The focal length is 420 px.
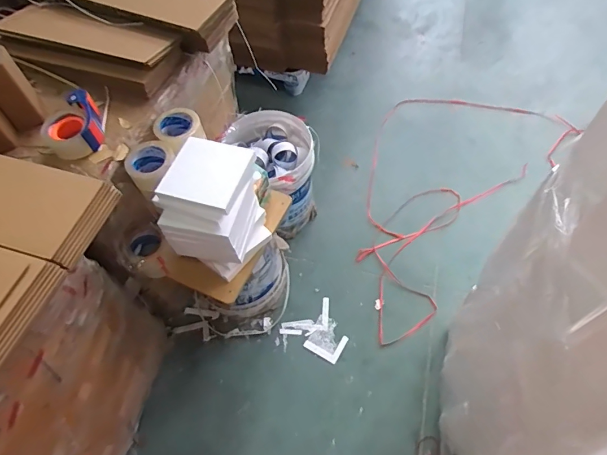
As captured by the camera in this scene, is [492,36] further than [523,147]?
Yes

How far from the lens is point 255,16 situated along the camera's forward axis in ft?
5.376

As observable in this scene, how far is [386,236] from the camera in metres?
1.639

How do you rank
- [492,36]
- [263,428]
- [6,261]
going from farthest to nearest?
[492,36] > [263,428] > [6,261]

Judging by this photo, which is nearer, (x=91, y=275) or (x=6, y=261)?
(x=6, y=261)

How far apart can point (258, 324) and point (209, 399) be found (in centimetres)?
28.1

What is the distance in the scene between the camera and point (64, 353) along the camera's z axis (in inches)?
36.24

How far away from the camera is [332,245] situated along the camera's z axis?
1.622 meters

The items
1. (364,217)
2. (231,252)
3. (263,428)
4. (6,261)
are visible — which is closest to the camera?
(6,261)

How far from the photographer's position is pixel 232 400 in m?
1.369

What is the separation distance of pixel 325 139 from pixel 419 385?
1161 millimetres

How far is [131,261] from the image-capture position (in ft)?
3.411

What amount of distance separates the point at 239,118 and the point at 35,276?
0.886 meters

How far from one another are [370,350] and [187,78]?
1021mm

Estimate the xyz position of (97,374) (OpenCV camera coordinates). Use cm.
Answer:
(-51.2, 36.7, 107.3)

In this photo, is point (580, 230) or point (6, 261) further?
point (6, 261)

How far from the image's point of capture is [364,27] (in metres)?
2.285

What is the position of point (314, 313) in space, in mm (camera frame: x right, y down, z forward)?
(40, 301, 1488)

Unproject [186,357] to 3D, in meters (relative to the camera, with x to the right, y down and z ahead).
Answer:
(-0.396, 0.438, 1.445)

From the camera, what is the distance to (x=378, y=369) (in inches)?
54.81

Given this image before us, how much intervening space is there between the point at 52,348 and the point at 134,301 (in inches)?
12.98

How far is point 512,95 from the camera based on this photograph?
6.549 feet

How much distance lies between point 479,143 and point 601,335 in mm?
1534
